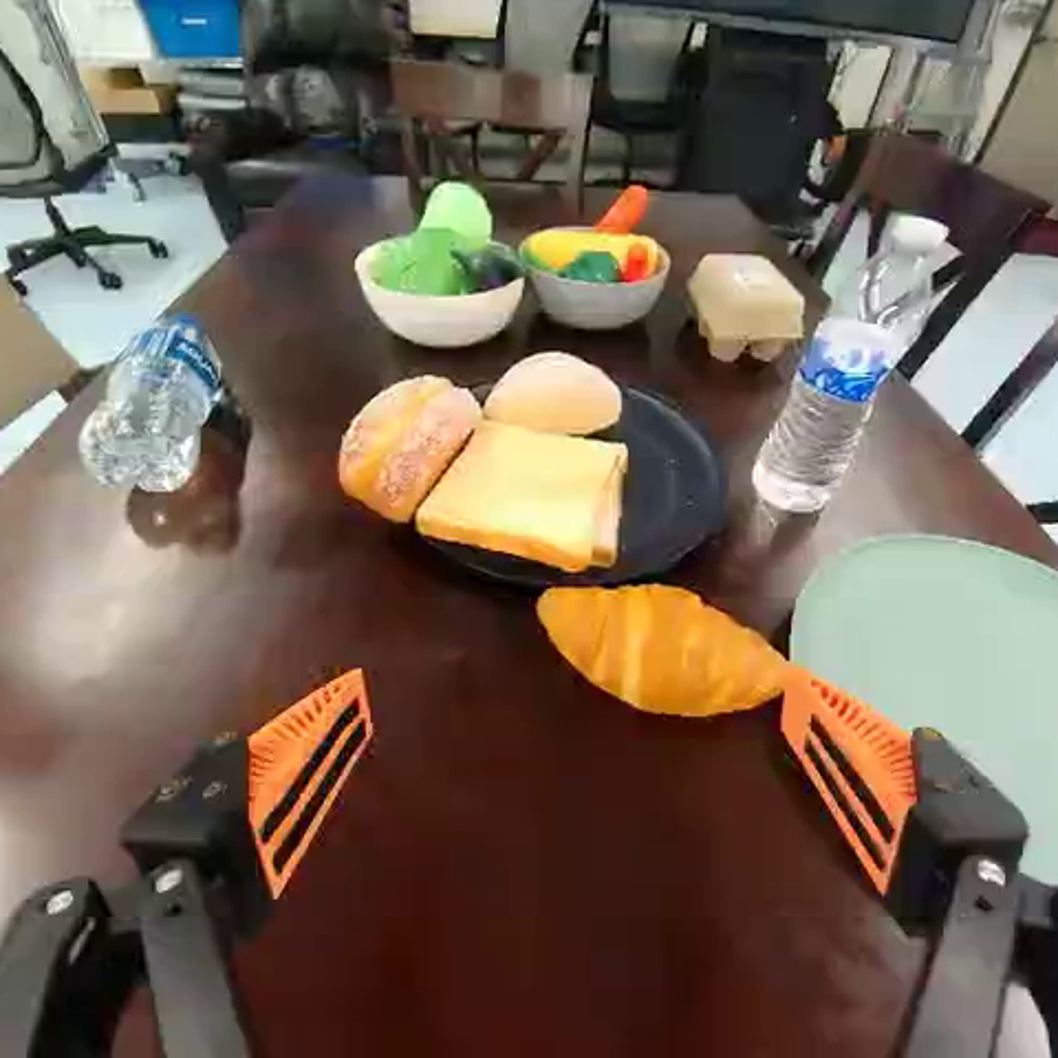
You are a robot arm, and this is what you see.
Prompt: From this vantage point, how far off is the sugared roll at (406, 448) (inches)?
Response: 13 inches

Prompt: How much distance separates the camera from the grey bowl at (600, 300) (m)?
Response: 0.53 meters

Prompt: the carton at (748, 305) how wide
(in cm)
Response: 11 centimeters

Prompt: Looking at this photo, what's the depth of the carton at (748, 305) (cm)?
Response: 52 centimeters

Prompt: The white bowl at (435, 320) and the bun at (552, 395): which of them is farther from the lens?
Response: The white bowl

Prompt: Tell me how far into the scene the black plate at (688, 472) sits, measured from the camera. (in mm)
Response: 417 millimeters

